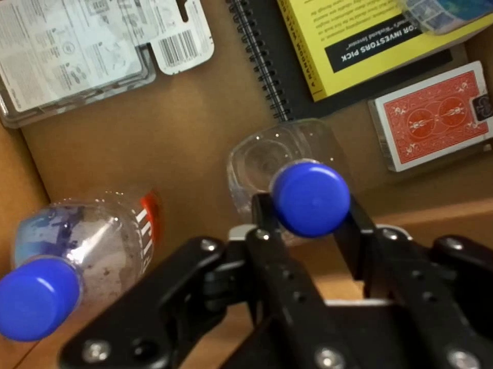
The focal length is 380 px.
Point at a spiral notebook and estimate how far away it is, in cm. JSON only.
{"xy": [278, 84], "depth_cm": 31.1}
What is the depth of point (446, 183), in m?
0.284
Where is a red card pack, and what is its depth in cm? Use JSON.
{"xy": [436, 116], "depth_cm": 31.4}
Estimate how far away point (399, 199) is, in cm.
28.7
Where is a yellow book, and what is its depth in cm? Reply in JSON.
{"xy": [359, 48], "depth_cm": 28.2}
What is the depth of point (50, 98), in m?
0.291
